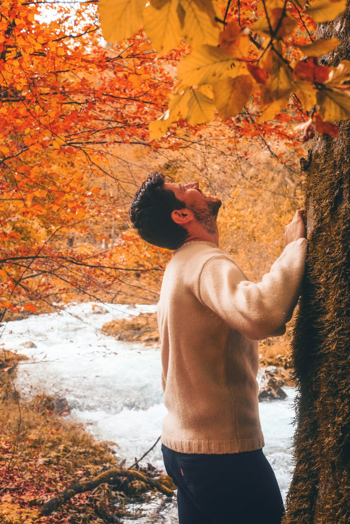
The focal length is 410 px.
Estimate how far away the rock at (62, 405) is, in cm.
640.6
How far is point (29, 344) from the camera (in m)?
8.289
